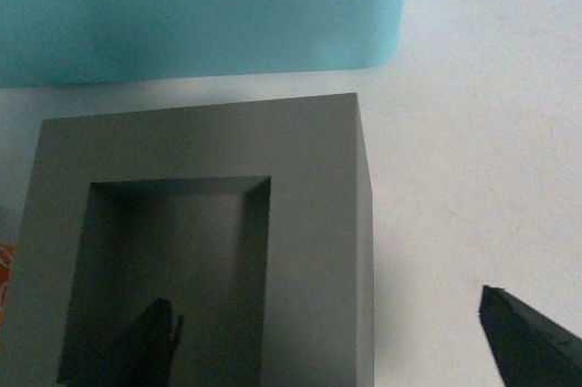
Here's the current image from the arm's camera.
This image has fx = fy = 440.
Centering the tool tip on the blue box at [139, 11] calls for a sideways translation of 2.3 inches to the left.
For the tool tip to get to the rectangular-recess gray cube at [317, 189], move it 0.1 inches to the right, 0.9 inches up and 0.5 inches forward.
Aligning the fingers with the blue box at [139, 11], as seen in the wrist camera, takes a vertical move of 2.0 inches up.
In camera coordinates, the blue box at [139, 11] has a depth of 6.5 inches.
